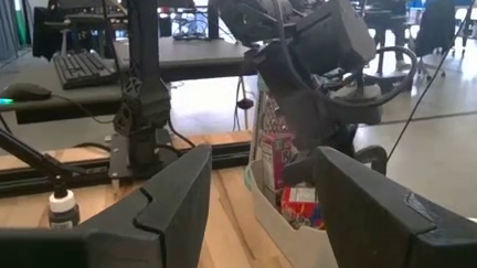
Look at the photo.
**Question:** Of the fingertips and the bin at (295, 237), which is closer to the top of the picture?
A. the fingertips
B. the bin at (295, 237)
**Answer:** A

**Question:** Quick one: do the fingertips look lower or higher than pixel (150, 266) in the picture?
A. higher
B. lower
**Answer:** A

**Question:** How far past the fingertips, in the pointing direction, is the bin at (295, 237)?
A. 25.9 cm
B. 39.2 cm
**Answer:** A

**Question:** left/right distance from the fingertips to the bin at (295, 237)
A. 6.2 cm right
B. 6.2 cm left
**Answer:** A

